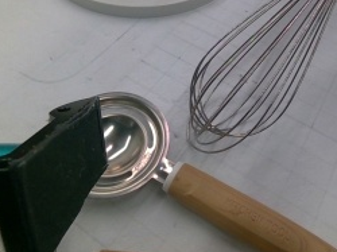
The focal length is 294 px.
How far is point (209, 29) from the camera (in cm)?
26.8
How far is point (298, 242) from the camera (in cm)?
15.6
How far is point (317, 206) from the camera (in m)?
0.184
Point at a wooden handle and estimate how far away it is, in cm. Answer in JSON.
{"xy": [244, 209], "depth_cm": 16.2}
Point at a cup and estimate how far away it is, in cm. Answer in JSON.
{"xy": [126, 140], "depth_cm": 18.8}
